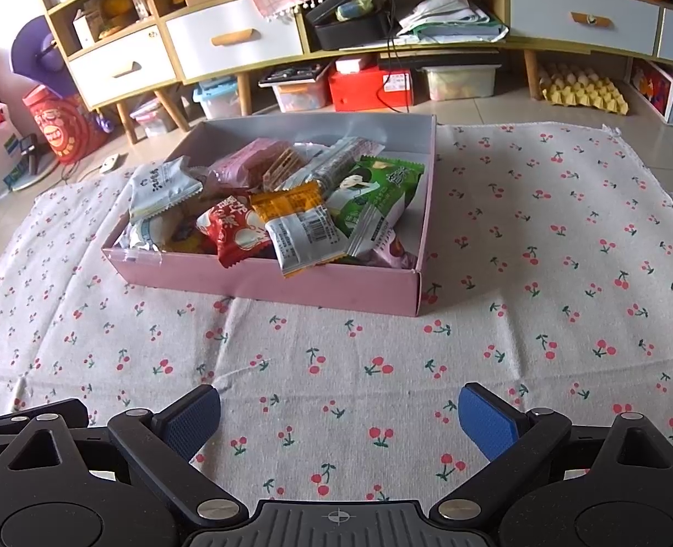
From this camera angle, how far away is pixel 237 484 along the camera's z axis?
0.21m

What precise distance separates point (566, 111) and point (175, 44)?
1128 millimetres

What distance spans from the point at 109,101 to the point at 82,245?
101.9 cm

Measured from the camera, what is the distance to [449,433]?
21.3 cm

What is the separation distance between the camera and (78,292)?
341mm

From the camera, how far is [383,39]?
0.94 meters

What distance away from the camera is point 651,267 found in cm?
25.2

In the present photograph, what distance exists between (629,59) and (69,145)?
2063mm

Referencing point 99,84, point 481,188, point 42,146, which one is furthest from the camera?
point 42,146

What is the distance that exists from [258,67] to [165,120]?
1.346 feet

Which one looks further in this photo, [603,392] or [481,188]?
[481,188]

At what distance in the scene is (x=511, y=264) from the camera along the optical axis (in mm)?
283

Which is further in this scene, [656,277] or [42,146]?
[42,146]

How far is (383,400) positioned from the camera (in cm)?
23.4

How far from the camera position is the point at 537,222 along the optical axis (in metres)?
0.31

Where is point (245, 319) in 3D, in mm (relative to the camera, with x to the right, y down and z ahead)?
(-65, 33, 289)

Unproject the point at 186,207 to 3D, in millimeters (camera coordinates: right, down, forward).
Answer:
(-120, -53, 312)

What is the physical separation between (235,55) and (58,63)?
665mm

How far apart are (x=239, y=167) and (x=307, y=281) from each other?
123 mm

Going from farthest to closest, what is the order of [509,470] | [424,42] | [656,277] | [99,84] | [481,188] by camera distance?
1. [99,84]
2. [424,42]
3. [481,188]
4. [656,277]
5. [509,470]

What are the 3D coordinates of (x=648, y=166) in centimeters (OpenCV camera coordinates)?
(80.2, -28.7, 81.2)

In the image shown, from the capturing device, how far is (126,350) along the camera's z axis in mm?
286

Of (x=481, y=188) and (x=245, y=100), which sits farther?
(x=245, y=100)
